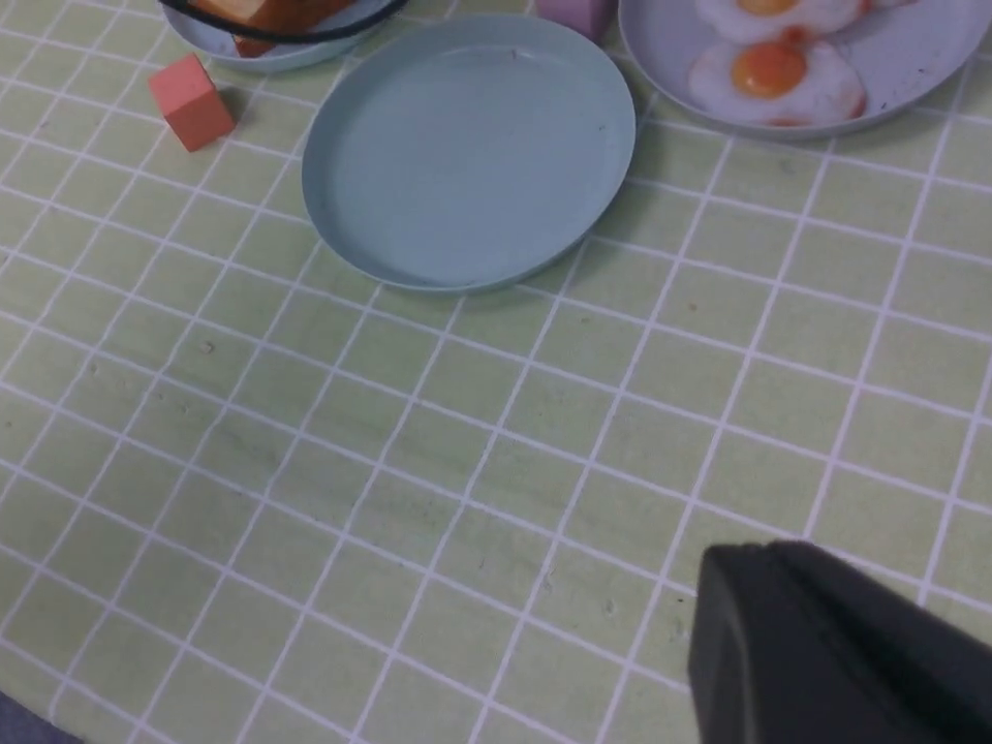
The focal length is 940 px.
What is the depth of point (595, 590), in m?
0.420
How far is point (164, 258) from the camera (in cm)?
56.7
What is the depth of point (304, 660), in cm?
43.9
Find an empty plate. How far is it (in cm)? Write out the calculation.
Position in the image: (470, 156)
Endpoints: (303, 192), (636, 116)
Span in pixels = sqrt((636 - 303)^2 + (192 - 116)^2) = 342 px
Actual span ≈ 18.9 cm
Depth = focal length * actual span / span in pixels = 940 * 18.9 / 342 = 51.9 cm
